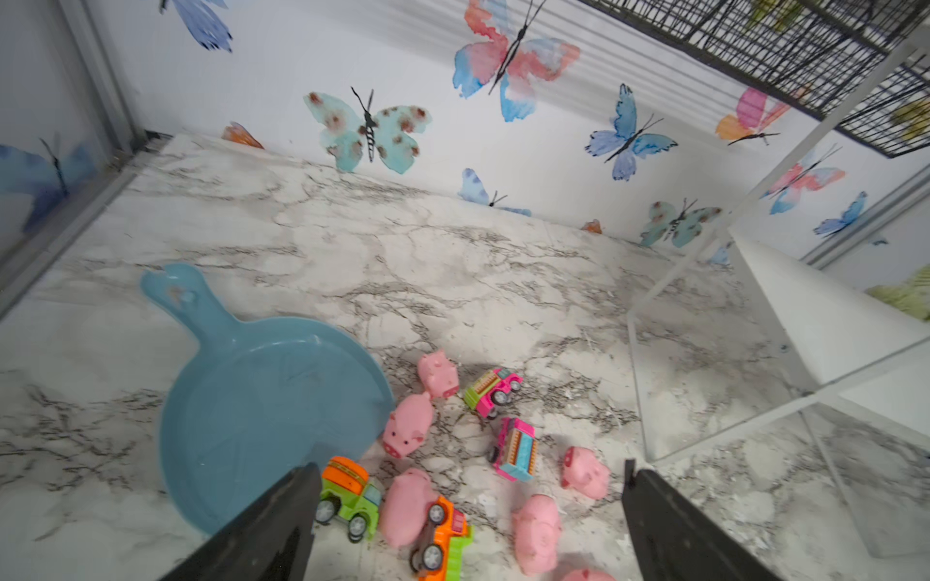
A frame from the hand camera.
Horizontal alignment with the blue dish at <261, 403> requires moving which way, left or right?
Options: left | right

left

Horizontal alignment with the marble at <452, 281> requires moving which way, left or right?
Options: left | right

left

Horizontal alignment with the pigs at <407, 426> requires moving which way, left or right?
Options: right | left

left

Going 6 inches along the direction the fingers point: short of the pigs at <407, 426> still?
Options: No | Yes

No

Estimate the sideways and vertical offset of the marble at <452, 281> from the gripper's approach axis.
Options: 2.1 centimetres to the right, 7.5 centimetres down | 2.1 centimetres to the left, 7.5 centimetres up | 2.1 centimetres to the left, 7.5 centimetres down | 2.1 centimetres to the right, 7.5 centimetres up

2.1 centimetres to the left, 7.5 centimetres down

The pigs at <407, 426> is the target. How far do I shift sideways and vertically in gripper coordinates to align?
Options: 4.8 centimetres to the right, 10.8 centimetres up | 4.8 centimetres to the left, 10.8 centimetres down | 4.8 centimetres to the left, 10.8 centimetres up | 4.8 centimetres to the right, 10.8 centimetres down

4.8 centimetres to the left, 10.8 centimetres down

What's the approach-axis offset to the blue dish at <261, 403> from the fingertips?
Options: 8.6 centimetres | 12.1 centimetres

12.1 centimetres

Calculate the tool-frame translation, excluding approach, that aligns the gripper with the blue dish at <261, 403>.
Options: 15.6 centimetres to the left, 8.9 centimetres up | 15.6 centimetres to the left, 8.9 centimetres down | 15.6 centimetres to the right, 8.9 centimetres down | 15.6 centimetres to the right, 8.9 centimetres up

15.6 centimetres to the left, 8.9 centimetres down

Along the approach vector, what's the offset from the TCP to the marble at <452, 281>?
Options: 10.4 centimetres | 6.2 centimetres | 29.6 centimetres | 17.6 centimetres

29.6 centimetres

